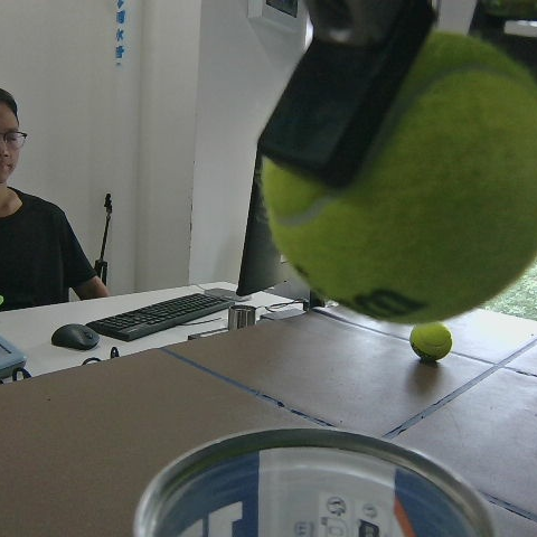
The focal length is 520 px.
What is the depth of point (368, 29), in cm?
8.7
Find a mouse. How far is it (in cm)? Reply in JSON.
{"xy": [72, 336], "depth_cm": 110.9}
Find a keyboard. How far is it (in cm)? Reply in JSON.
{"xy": [129, 324], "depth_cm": 123.6}
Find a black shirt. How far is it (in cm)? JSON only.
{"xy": [22, 256], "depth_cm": 147.4}
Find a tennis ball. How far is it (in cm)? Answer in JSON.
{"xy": [445, 213], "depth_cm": 11.0}
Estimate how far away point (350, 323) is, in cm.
107.4
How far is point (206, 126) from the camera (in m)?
2.44
